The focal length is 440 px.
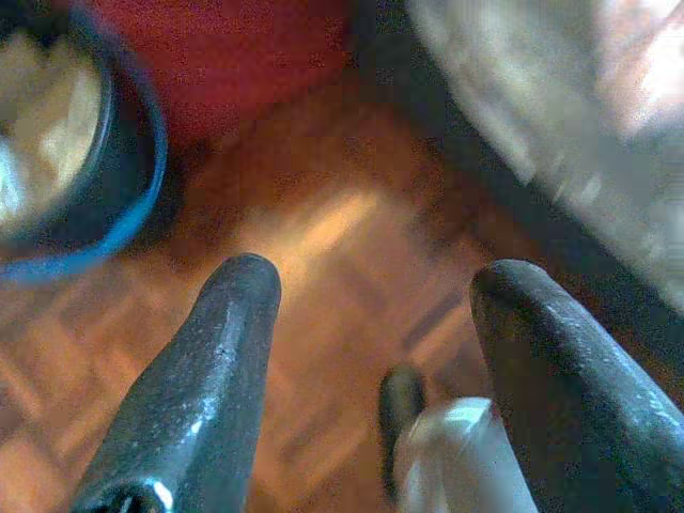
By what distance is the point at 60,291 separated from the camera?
0.69m

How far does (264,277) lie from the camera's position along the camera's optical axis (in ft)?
0.30

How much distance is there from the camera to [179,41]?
0.50 meters

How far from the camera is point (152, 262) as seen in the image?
0.69 metres

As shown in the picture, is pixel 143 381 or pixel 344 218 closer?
pixel 143 381

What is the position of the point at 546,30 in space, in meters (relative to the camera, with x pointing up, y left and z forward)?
(0.193, -0.172, 0.365)

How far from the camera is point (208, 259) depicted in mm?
685

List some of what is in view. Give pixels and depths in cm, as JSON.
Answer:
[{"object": "floor", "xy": [321, 247], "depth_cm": 68.0}]

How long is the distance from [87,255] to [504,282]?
21.11 inches

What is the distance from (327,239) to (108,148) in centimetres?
34.1

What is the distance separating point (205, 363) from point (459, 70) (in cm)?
50.4

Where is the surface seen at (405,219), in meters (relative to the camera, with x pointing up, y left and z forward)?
(0.058, -0.095, 0.678)

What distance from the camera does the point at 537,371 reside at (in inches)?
2.87

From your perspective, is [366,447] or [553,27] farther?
[366,447]

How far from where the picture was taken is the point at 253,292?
0.08 m

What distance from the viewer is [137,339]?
67.2 cm

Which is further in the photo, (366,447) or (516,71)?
(366,447)

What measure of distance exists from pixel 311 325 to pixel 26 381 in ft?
1.50
